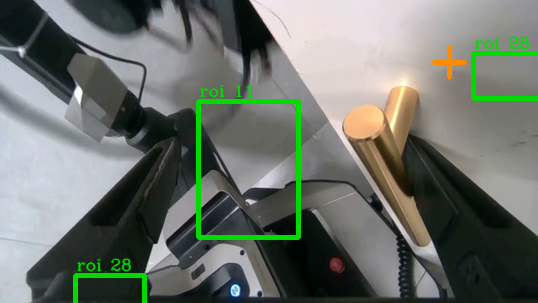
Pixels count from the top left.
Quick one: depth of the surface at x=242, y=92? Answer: 76.7 centimeters.
